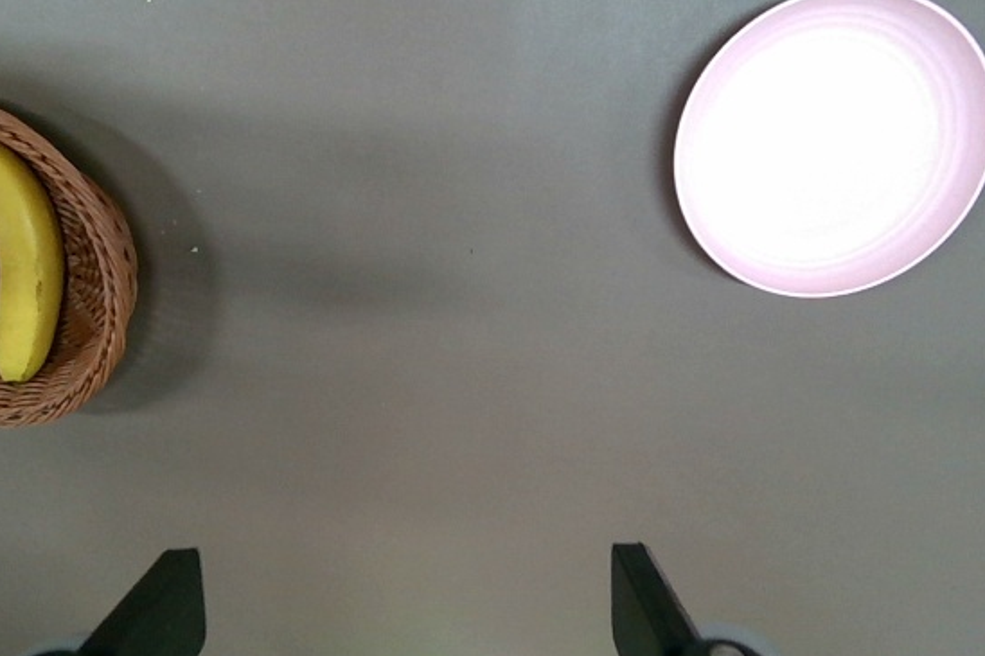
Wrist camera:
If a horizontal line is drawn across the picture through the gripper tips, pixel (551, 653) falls below it.
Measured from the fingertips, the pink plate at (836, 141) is 0.430m away.
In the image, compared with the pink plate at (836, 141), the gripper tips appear lower.
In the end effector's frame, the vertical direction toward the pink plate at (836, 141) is up.
